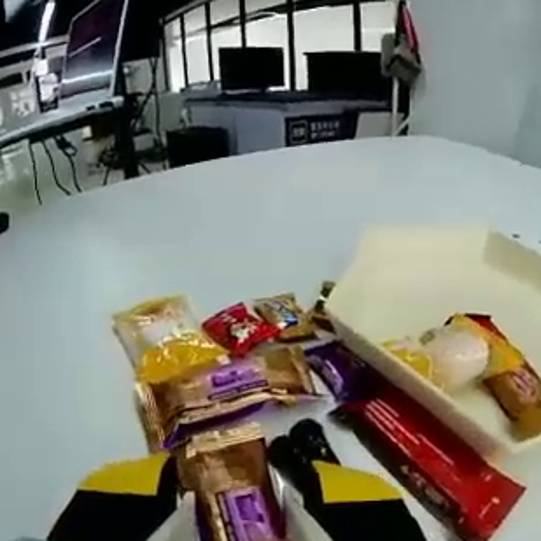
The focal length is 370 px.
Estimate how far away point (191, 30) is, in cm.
458.7
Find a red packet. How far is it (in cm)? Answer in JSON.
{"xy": [235, 328], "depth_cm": 21.0}
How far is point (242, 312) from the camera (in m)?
0.224
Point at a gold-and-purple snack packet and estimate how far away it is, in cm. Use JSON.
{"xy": [184, 407], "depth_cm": 16.0}
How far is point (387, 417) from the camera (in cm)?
14.4
